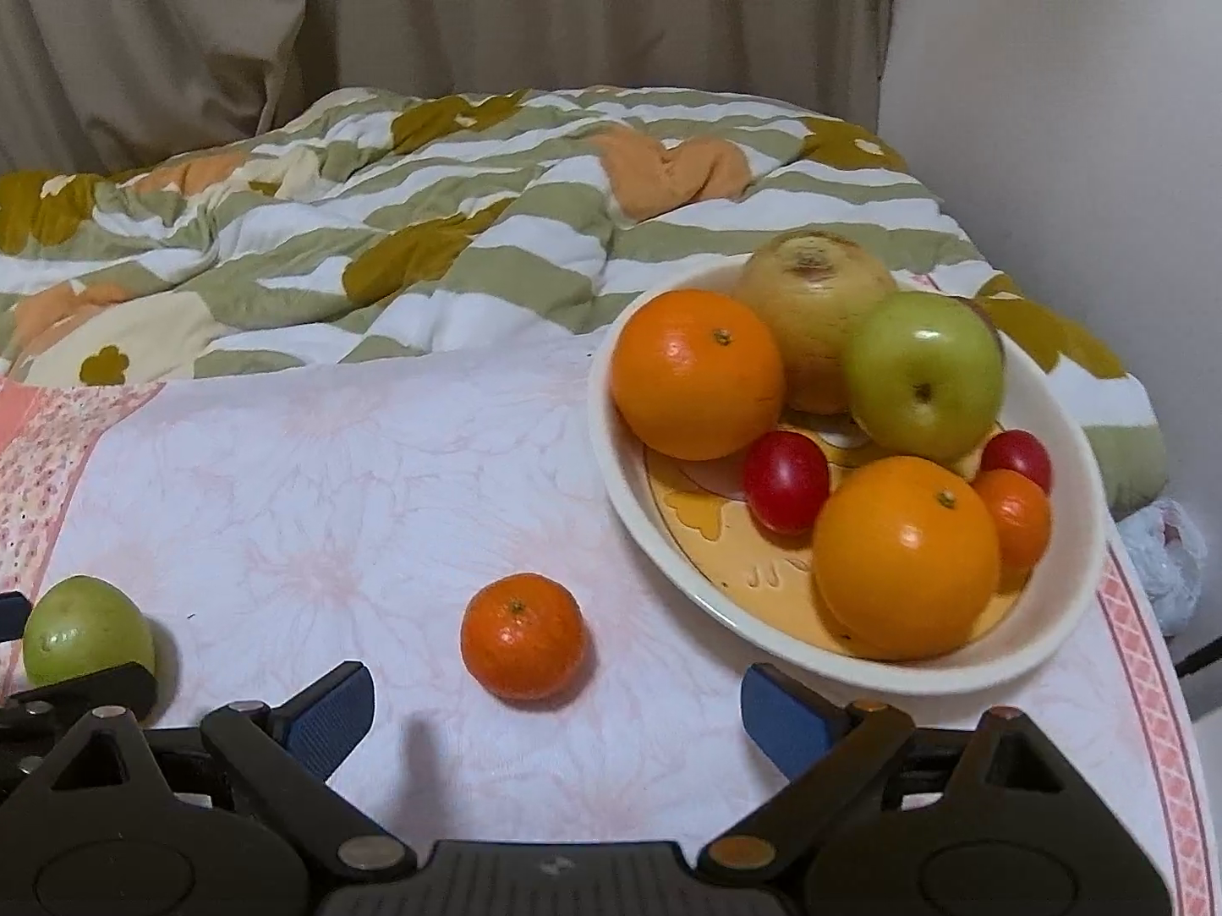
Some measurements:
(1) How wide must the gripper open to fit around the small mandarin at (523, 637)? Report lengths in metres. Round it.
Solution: 0.04
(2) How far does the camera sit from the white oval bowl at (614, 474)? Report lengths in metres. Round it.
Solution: 0.19
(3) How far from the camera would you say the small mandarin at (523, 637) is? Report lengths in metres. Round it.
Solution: 0.17
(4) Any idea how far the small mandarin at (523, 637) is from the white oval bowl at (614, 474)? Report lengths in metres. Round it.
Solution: 0.06
